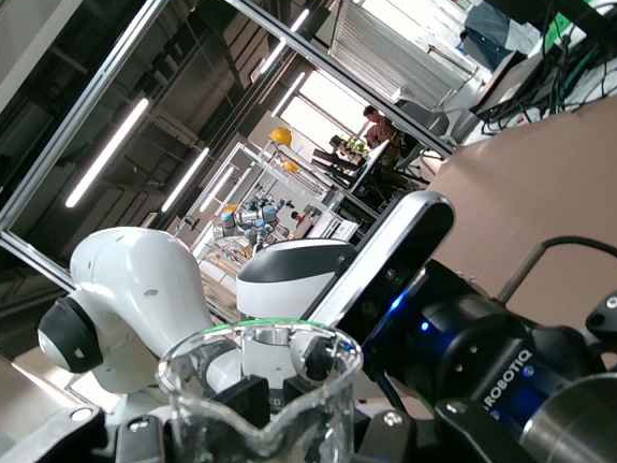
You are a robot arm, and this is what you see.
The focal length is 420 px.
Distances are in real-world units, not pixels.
Q: how far pixel <450, 218> from pixel <501, 442>
A: roughly 14.1 centimetres
Q: Farther one, pixel <159, 306> or pixel <501, 442>?
A: pixel <159, 306>
Q: pixel <182, 260> further from lens than pixel <450, 218>
A: yes
Q: does pixel <235, 344> exceed 22 centimetres in distance from the camera
A: no
Q: Quick one: depth of pixel <58, 314>?
A: roughly 54.3 centimetres
Q: Tell me how far into the scene pixel <81, 453> sits, measured from the camera.
A: roughly 9.8 centimetres
Q: If you measured straight from pixel <159, 306> to pixel <81, 453> with a ruler, what would you get?
A: roughly 35.6 centimetres
